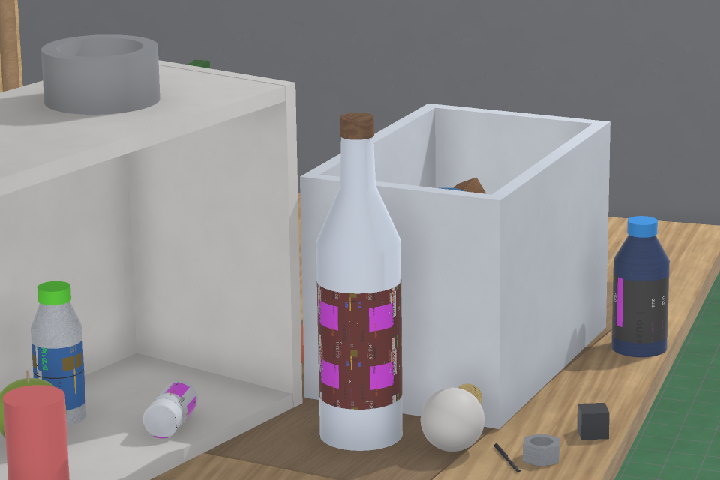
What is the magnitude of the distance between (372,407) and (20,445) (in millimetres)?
328

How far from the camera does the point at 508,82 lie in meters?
4.79

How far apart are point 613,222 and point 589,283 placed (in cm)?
43.2

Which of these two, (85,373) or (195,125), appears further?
(85,373)

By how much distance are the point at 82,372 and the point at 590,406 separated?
467 millimetres

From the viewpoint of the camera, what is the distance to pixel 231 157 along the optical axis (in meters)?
2.10

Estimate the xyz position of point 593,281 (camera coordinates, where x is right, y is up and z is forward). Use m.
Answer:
(0.237, -0.042, 2.284)

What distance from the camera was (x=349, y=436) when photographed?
203.4 centimetres

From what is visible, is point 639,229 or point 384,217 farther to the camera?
point 639,229

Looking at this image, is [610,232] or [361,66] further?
[361,66]

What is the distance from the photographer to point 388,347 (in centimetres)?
201.6

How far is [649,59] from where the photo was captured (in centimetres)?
471.7

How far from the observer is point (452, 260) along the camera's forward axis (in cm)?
205.2

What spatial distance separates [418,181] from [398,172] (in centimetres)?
5.4

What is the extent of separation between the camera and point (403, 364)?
6.906ft

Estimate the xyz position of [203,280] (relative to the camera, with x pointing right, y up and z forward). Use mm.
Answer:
(-150, -39, 2165)

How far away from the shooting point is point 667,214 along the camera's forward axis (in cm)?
481.0
